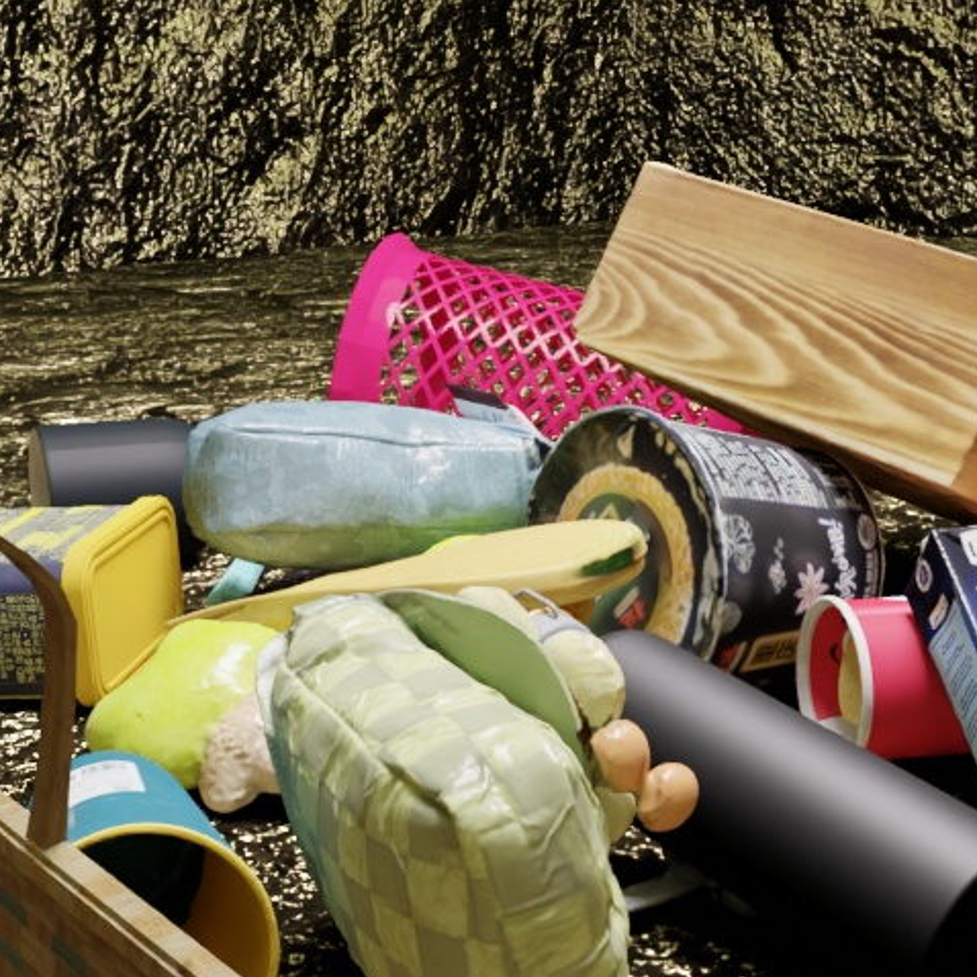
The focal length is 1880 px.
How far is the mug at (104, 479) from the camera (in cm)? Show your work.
Edges: (30, 492), (183, 492)
True size ≈ 9.1 cm
Apparent size = 183 - 30 = 153 px
Distance from the camera = focal length * true size / apparent size = 1880 * 9.1 / 153 = 111.8 cm
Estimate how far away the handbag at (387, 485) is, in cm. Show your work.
Edges: (183, 485), (534, 485)
True size ≈ 17.7 cm
Apparent size = 534 - 183 = 351 px
Distance from the camera = focal length * true size / apparent size = 1880 * 17.7 / 351 = 94.8 cm
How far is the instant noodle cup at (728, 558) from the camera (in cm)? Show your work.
Edges: (534, 483), (878, 594)
True size ≈ 15.8 cm
Apparent size = sqrt((878 - 534)^2 + (594 - 483)^2) = 361 px
Distance from the camera = focal length * true size / apparent size = 1880 * 15.8 / 361 = 82.3 cm
